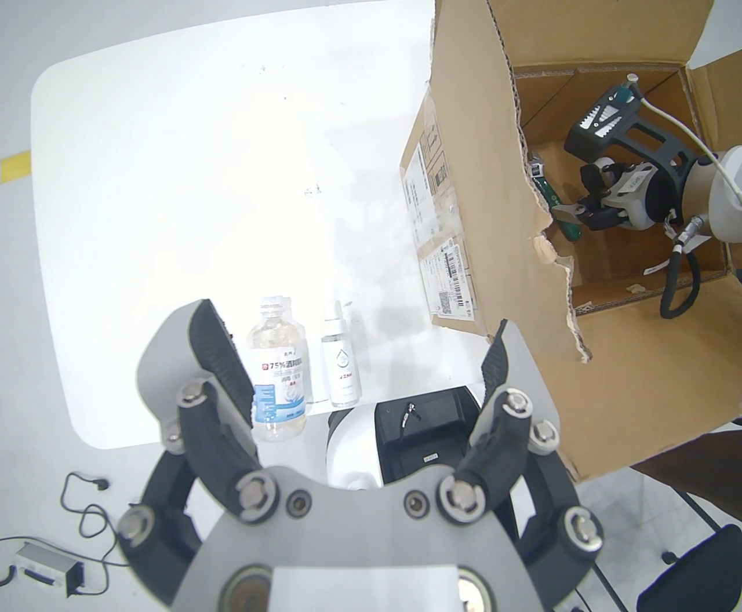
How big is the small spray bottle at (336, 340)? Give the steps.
Real size ≈ 14.5 cm
Endpoints: (331, 301), (347, 407)
Size in pixels = sqrt((347 - 331)^2 + (407 - 301)^2) = 107 px
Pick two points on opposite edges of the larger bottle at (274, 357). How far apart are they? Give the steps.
Real size ≈ 17.8 cm
Endpoints: (273, 297), (276, 441)
Size in pixels = sqrt((276 - 273)^2 + (441 - 297)^2) = 144 px
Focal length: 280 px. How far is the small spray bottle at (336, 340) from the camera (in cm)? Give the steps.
Distance from the camera = focal length * real size / size in pixels = 280 * 14.5 / 107 = 37.9 cm
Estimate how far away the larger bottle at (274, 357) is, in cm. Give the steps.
Distance from the camera = focal length * real size / size in pixels = 280 * 17.8 / 144 = 34.6 cm
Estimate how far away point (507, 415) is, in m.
0.08
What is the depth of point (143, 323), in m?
0.38
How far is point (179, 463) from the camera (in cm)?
7.6
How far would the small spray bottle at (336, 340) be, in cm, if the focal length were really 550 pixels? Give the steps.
Distance from the camera = focal length * real size / size in pixels = 550 * 14.5 / 107 = 74.5 cm
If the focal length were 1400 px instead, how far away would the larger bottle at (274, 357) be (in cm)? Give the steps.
Distance from the camera = focal length * real size / size in pixels = 1400 * 17.8 / 144 = 173.1 cm
